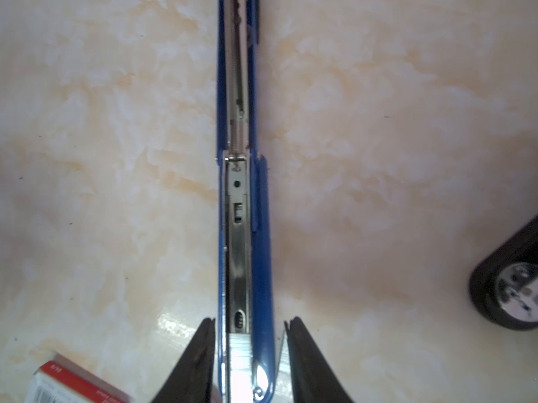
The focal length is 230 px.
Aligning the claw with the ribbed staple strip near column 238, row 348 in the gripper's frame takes 0.5 centimeters to the left and 3.0 centimeters down.
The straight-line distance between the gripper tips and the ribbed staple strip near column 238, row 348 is 3.3 centimeters.
